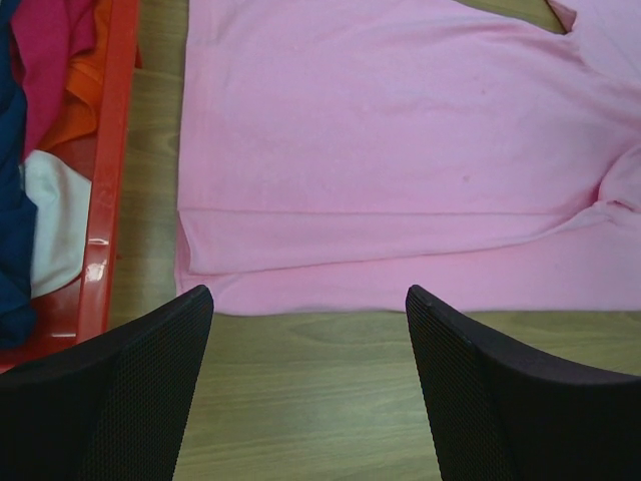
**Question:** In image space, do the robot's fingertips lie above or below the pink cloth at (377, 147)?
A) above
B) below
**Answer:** B

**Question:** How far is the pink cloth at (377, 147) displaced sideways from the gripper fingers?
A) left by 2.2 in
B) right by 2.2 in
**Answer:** B

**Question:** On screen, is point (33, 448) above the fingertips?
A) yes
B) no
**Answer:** B

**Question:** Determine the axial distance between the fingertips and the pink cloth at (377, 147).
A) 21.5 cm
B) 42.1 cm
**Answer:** A

